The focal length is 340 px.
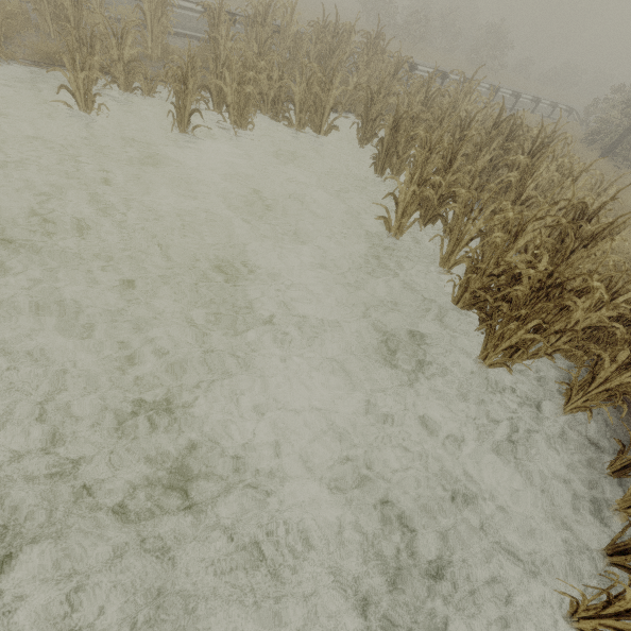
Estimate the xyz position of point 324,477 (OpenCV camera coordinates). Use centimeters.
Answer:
(8, 154, 325)

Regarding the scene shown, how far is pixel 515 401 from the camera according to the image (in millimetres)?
4299

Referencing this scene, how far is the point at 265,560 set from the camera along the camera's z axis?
2.73 meters

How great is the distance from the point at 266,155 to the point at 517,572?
327 inches

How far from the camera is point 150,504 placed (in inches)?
112

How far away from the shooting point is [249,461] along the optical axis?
3.22 metres

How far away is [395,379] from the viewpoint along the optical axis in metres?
4.18

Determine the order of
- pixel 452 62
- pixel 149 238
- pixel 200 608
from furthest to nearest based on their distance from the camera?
1. pixel 452 62
2. pixel 149 238
3. pixel 200 608

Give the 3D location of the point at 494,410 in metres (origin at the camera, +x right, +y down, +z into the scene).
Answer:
(2.16, 1.15, 4.15)

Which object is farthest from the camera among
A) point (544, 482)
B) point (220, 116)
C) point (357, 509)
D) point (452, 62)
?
point (452, 62)

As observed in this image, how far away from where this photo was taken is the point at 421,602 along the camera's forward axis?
8.95ft

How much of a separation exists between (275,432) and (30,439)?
2.13m

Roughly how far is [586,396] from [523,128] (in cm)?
634

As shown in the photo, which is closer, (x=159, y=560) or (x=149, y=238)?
(x=159, y=560)

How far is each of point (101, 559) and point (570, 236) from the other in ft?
16.5

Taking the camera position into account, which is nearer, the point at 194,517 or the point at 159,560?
the point at 159,560

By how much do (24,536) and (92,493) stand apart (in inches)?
18.1

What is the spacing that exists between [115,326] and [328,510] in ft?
9.95

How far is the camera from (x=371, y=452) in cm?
351

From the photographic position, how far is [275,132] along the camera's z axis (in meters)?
8.84

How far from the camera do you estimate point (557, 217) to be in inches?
157

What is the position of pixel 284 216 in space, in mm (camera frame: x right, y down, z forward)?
(-584, -1843, 6258)

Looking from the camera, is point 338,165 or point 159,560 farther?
point 338,165
